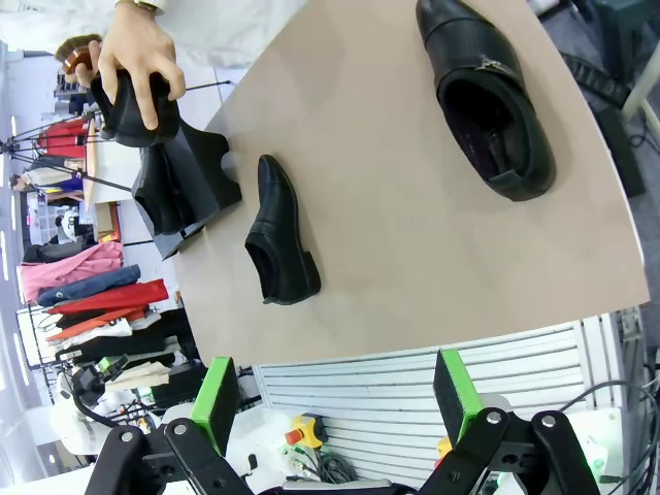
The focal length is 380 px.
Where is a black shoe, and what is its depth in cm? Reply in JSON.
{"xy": [287, 270], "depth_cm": 59.8}
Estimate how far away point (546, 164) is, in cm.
29.8
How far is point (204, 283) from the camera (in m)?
1.021
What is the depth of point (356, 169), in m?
0.542
